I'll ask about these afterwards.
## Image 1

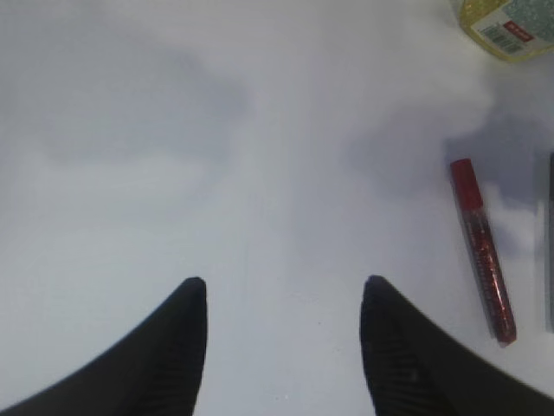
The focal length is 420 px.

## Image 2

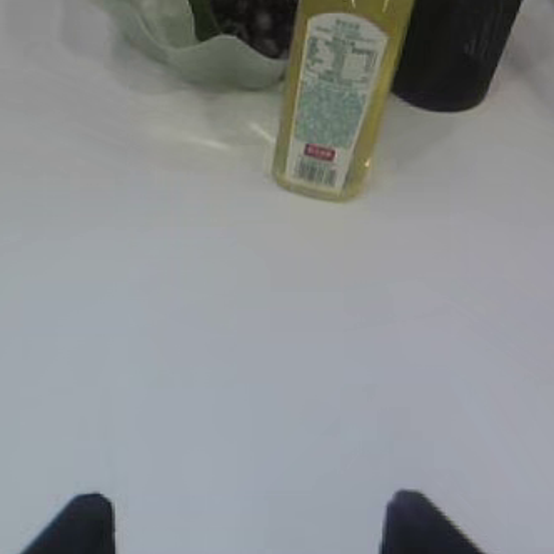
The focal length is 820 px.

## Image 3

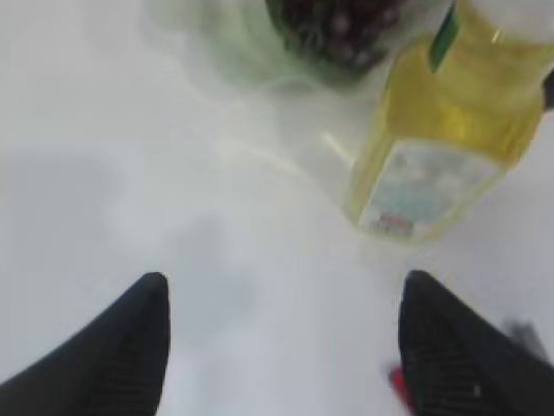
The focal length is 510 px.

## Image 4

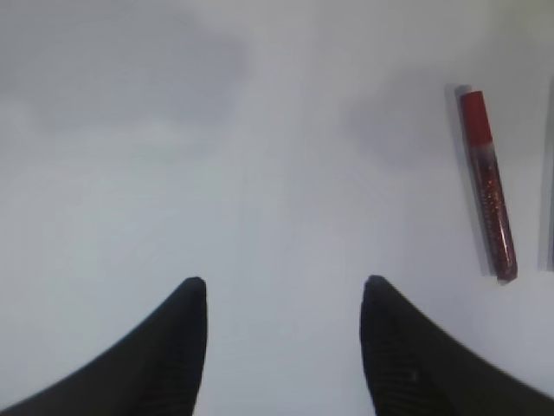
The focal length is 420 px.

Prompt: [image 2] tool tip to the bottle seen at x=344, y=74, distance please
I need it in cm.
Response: 38.1 centimetres.

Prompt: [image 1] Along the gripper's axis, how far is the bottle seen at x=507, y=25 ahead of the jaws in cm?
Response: 17.5 centimetres.

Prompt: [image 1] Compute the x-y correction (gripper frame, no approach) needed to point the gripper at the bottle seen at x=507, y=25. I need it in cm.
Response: Right: 13.3 centimetres, up: 7.4 centimetres.

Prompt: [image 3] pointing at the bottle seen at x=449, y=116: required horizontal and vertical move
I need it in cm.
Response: Right: 6.4 centimetres, up: 2.2 centimetres.

